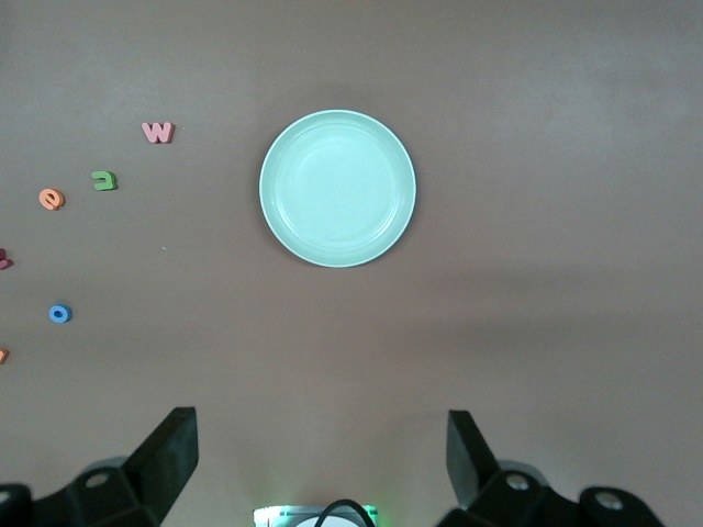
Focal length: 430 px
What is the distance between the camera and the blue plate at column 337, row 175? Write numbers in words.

Five hundred fifty-four millimetres

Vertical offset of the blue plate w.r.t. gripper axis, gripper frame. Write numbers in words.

One hundred thirty-one millimetres up

